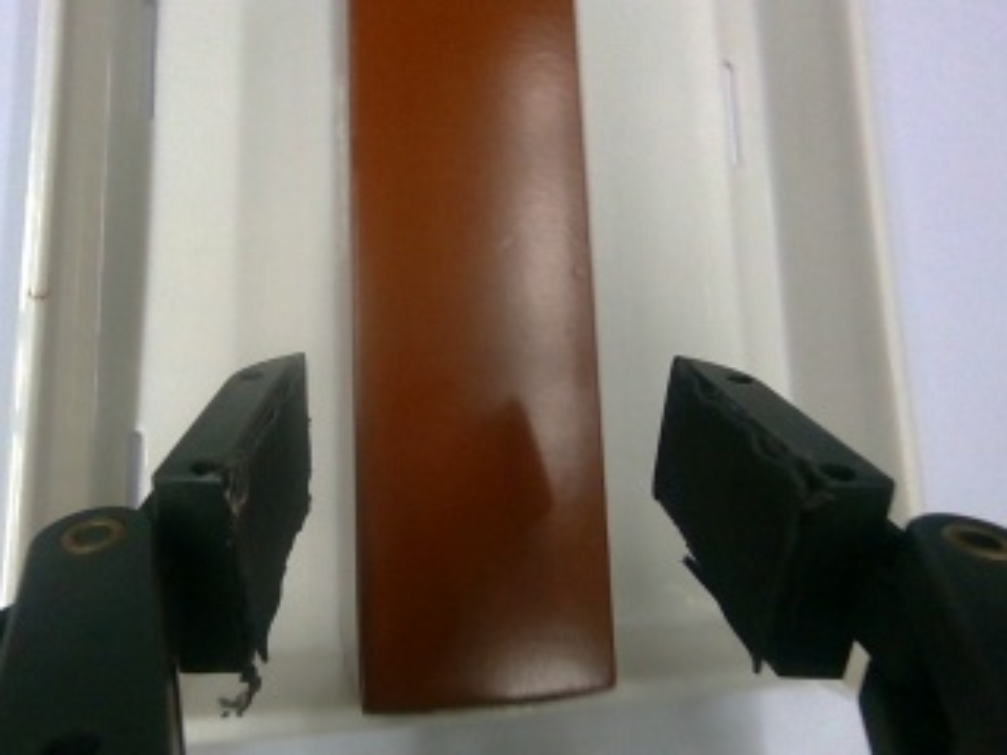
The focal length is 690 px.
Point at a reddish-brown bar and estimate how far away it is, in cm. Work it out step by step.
Position in the image: (486, 615)
Edge pixels: (355, 356), (591, 352)
Apparent size = √((591 - 355)² + (356 - 352)²) = 236 px
Real size ≈ 4.6 cm
Distance from the camera = focal length · real size / apparent size = 690 · 4.6 / 236 = 13.4 cm
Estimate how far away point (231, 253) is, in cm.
17.9
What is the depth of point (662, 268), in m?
0.202
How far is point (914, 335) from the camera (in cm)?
22.0
